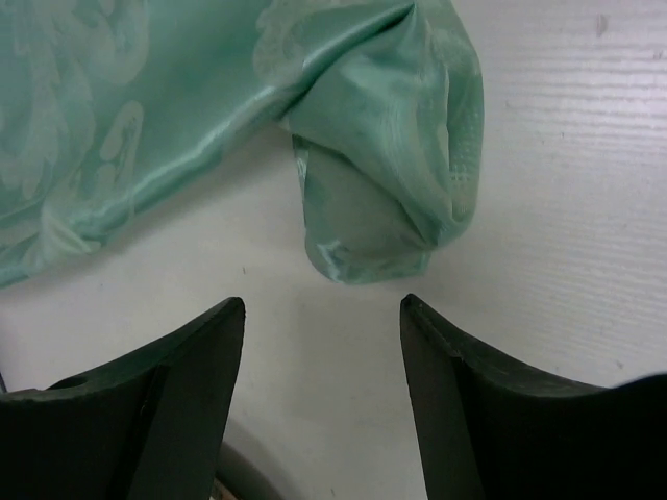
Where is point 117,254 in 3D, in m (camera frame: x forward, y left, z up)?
(0.251, 0.134, -0.001)

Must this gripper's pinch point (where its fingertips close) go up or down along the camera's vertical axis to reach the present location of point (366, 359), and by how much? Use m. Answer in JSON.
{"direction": "down", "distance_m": 0.030}

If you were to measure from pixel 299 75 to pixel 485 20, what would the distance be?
71mm

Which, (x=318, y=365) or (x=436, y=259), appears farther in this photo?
(x=318, y=365)

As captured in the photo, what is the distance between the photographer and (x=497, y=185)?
15.3cm

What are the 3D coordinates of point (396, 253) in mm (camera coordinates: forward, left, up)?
(157, -23, 0)

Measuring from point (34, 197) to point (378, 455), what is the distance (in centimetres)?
26.5

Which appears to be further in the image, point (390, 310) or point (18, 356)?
point (18, 356)

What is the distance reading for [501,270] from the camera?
15.7 cm

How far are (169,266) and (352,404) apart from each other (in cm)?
12.8

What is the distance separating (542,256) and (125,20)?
0.234m

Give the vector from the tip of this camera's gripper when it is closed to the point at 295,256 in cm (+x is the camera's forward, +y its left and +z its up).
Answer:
(4.6, 1.4, 1.7)

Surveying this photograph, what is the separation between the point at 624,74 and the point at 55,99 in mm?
293

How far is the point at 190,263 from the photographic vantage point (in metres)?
0.229

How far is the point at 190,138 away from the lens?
0.178 m

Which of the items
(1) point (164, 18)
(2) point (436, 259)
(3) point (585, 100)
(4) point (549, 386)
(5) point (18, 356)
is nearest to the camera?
(4) point (549, 386)

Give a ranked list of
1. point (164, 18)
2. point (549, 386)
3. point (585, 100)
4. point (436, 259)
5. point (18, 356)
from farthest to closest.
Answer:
point (18, 356)
point (164, 18)
point (436, 259)
point (585, 100)
point (549, 386)

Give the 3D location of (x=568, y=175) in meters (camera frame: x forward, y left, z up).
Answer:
(0.144, -0.082, 0.027)

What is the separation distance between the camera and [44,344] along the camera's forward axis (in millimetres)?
304

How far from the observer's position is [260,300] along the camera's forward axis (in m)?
0.211

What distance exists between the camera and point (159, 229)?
0.764 feet

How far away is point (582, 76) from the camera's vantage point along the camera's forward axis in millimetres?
138

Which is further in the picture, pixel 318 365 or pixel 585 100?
pixel 318 365

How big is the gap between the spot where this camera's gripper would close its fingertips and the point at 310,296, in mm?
47

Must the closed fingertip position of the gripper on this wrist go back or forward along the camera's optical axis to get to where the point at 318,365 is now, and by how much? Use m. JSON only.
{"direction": "forward", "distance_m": 0.053}

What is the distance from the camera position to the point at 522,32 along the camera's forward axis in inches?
5.65

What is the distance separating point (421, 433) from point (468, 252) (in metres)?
0.074
